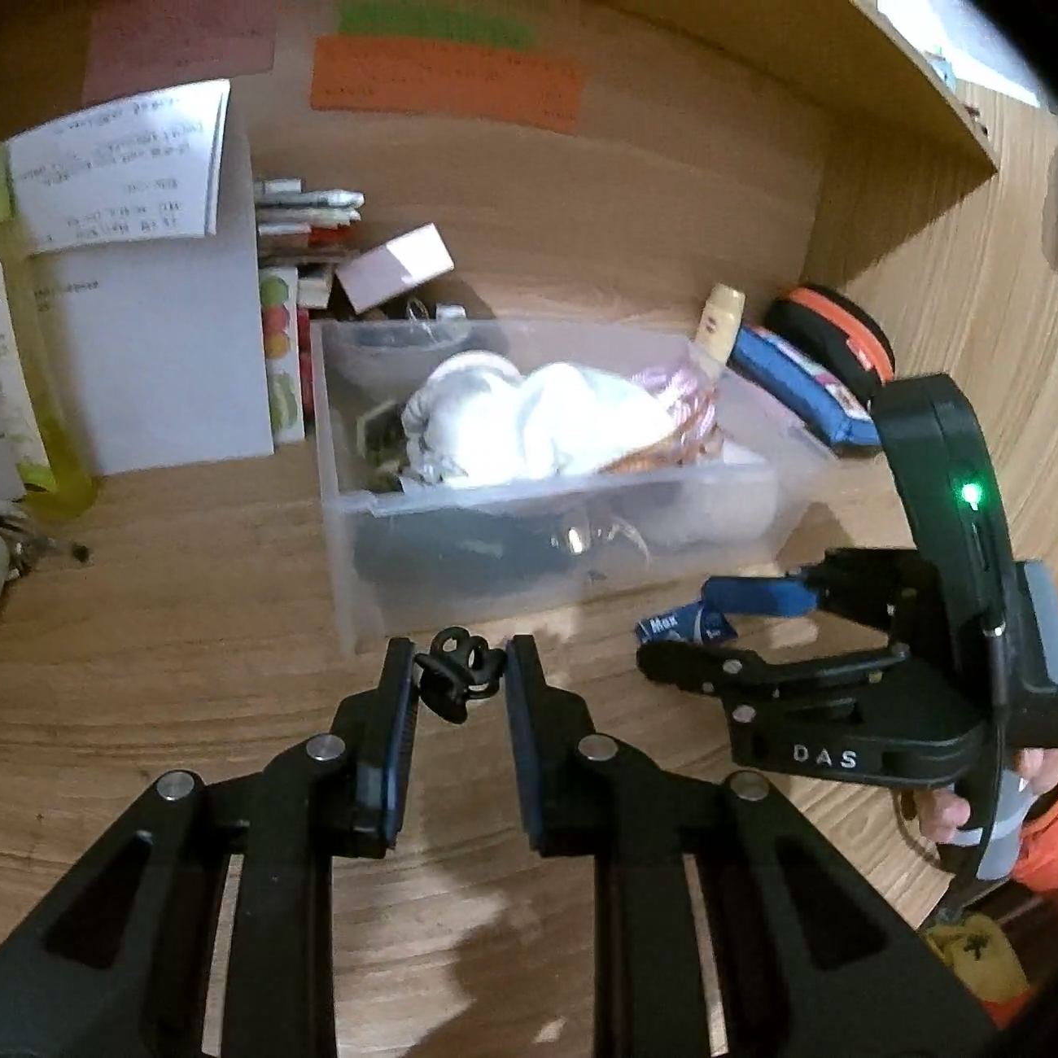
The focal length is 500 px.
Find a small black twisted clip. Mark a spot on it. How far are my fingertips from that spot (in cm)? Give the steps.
Where the fingertips would meet: at (462, 657), depth ≈ 13.1 cm
Small black twisted clip: at (461, 666), depth ≈ 11.6 cm
Forward = object depth - fingertip depth = 11.6 - 13.1 = -1.5 cm
Right of the fingertips ≈ 0.0 cm
Down from the fingertips ≈ -0.1 cm
Distance = √(forward² + right² + down²) = √((-1.5)² + 0.0² + (-0.1)²) = 1.5 cm
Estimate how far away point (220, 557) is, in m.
0.223
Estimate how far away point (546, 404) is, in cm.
17.9
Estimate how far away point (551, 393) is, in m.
0.182
